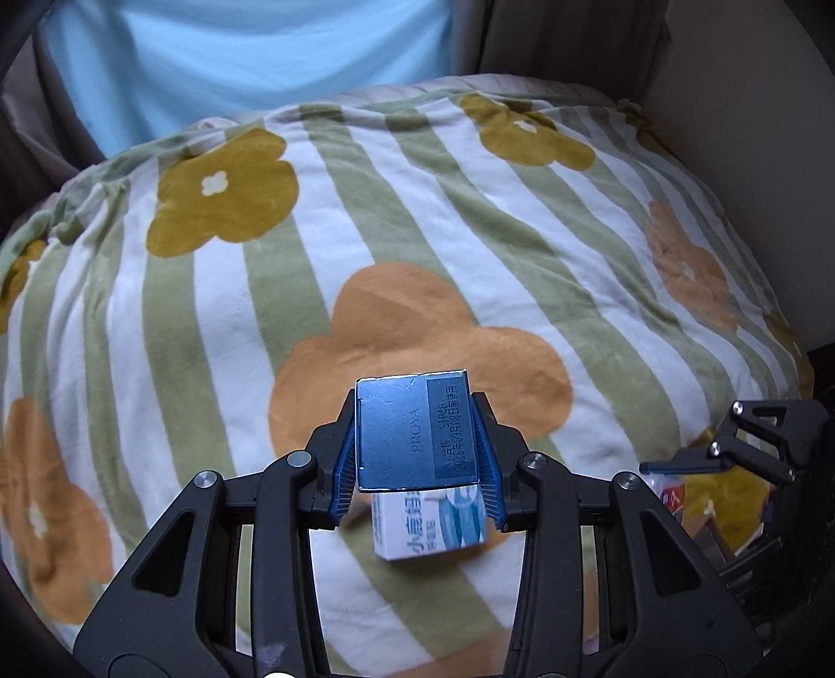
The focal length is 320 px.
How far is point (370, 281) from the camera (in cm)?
32.7
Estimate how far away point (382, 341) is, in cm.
30.7
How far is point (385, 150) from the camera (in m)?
0.46
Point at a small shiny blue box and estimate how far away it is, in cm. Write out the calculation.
Pixel: (416, 438)
Edges: (355, 437), (473, 427)
Size in pixels = sqrt((473 - 355)^2 + (437 - 427)^2) = 118 px
Real size ≈ 3.6 cm
Depth = focal length * real size / size in pixels = 320 * 3.6 / 118 = 9.8 cm
